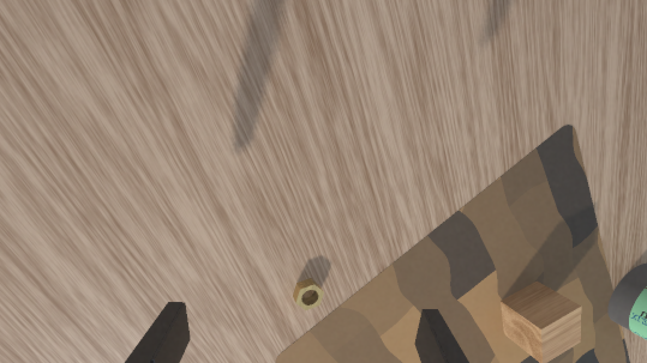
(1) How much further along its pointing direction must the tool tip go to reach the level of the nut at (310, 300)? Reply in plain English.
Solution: Along where the gripper points, the separation between its tips and the nut at (310, 300) is 0.04 meters.
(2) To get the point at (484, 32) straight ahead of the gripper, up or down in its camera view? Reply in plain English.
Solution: Judging by the wrist camera, the tool tip reaches alignment with the point at (484, 32) by moving up.
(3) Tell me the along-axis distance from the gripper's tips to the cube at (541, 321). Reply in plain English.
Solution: For the fingertips to be even with the cube at (541, 321), the arm must advance 0.06 meters.
